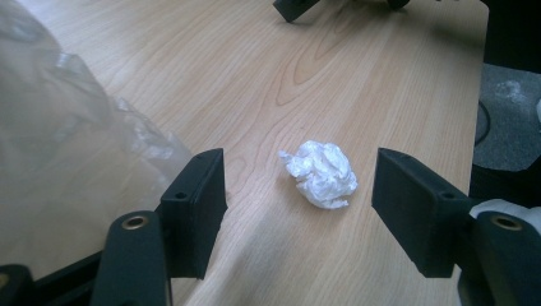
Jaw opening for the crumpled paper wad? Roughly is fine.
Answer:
About 3 cm.
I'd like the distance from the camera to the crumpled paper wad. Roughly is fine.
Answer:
About 14 cm.
